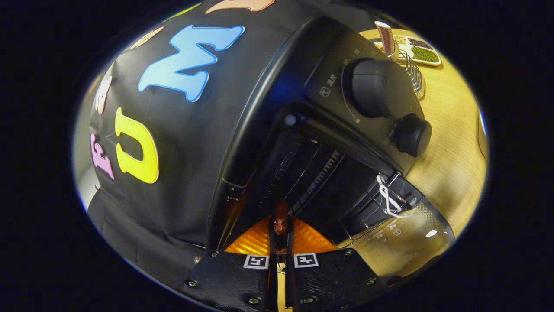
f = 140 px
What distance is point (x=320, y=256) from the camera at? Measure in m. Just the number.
0.059
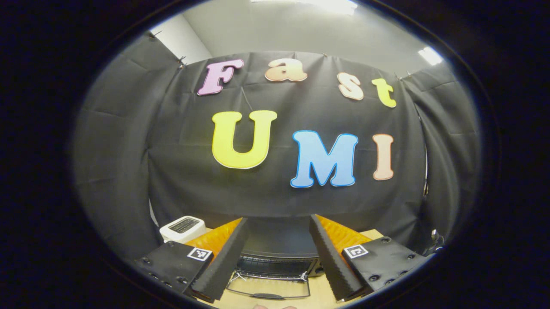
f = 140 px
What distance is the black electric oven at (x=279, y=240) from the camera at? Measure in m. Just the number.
0.427
